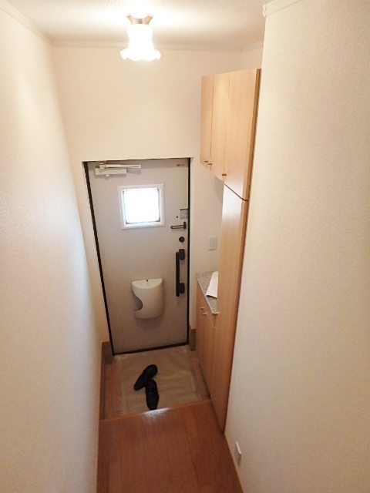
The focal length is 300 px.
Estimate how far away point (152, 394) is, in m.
2.458
